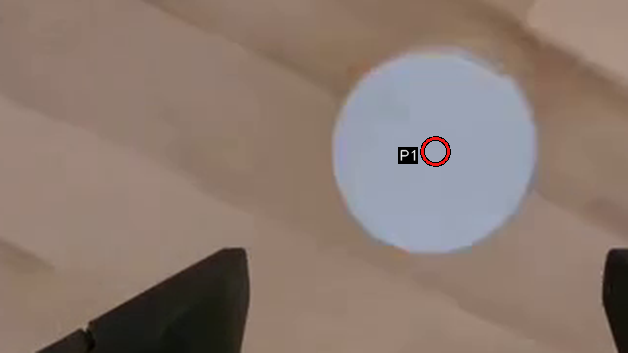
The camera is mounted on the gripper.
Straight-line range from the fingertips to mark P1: 35 mm.
